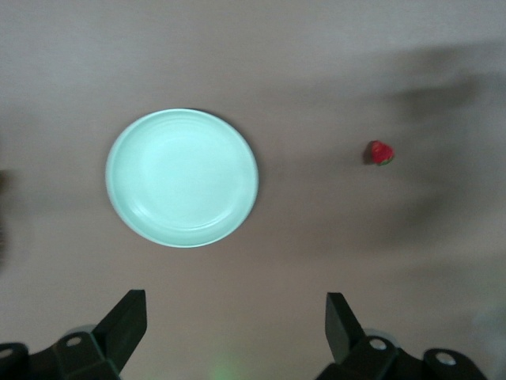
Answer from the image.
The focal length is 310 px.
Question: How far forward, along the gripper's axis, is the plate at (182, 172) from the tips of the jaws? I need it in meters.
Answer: 0.28 m

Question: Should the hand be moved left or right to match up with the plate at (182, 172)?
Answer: left

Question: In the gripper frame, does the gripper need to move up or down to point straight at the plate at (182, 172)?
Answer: up

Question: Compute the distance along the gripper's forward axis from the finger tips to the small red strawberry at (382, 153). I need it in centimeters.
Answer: 29 cm

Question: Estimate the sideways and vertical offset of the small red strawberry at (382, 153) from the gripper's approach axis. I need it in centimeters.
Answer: 19 cm to the right, then 9 cm up

